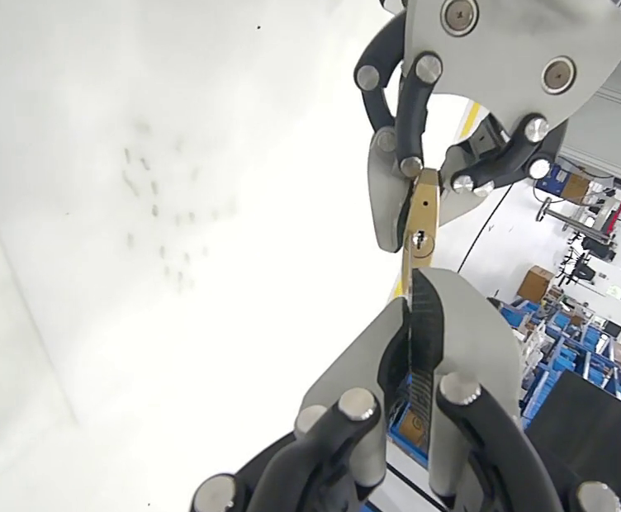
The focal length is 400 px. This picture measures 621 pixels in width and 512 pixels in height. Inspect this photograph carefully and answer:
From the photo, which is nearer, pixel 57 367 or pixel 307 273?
pixel 57 367

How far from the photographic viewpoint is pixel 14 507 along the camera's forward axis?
29.8 cm

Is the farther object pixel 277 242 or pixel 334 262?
pixel 334 262

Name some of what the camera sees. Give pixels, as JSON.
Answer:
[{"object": "key", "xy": [406, 276]}, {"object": "brass lock", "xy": [424, 210]}]

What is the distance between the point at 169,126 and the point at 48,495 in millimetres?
294

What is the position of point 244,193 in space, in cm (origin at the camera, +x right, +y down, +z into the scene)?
(-4.5, -4.7, 31.3)

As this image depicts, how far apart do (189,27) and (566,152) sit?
324.8 cm

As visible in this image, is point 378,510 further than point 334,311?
Yes

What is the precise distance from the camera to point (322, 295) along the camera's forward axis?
0.447 meters

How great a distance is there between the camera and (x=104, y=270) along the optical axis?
0.268m

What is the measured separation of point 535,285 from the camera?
532.6 centimetres

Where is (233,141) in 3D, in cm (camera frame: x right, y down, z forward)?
(-4.9, -7.7, 28.6)

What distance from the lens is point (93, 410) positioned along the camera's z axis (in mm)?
310

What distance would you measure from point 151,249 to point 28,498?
0.705ft

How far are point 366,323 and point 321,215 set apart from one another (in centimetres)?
23.0

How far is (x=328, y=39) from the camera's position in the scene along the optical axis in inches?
11.67

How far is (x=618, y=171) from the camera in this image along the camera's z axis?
96.51 inches

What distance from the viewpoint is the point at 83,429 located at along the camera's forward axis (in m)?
0.311
